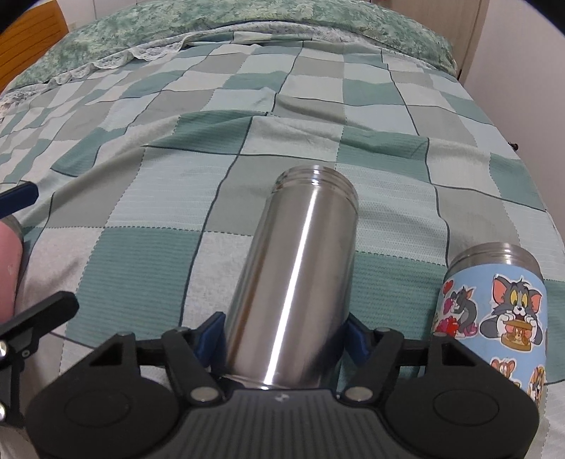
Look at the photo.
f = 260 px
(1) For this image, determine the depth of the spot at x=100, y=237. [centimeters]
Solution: 19.5
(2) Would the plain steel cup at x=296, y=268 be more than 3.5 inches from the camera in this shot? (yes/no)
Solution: Yes.
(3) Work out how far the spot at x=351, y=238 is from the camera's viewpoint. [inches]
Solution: 5.3
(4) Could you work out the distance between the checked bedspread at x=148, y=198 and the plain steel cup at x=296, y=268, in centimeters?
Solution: 17.9
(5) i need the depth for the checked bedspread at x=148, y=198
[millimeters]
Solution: 220
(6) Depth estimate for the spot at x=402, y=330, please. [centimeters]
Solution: 16.1
